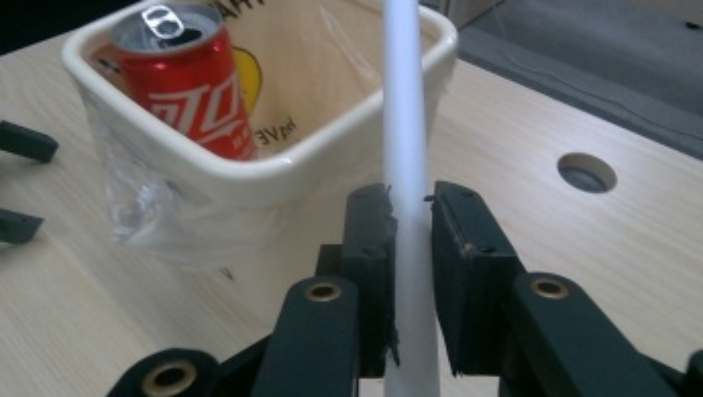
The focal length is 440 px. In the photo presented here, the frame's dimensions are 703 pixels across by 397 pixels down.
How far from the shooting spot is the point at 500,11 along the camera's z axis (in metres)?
1.915

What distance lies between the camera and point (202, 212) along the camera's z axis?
0.189 metres

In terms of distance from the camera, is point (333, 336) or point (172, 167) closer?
point (333, 336)

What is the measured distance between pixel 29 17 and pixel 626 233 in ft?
2.901

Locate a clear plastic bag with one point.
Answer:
(145, 200)

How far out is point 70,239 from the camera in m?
0.324

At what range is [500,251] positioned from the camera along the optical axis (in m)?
0.073

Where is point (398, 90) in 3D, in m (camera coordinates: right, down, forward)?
(0.013, -0.030, 0.124)

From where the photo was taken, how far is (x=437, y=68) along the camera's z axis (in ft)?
0.700

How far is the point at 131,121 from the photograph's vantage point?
0.186 metres

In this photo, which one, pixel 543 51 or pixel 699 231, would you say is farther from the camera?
pixel 543 51

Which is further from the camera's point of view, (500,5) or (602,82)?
(500,5)

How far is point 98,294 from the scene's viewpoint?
0.968 feet

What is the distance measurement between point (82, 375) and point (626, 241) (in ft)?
1.221

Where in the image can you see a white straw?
[402,147]

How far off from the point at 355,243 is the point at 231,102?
0.184 meters

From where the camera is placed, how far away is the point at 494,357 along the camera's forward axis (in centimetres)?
7.7

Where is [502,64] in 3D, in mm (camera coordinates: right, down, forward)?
(572, -510, 1642)

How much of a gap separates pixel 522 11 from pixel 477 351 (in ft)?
7.144
